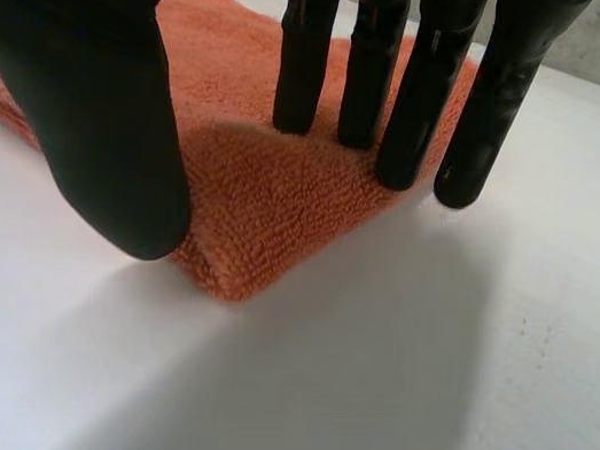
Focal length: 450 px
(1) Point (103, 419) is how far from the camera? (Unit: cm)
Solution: 15.2 centimeters
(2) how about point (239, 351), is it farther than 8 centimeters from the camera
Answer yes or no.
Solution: yes
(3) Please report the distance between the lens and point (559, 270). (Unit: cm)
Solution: 23.6 centimeters
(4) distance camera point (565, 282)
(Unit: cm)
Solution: 23.0 centimeters
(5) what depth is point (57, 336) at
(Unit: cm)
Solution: 17.1 centimeters
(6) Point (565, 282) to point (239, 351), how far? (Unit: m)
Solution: 0.170 meters
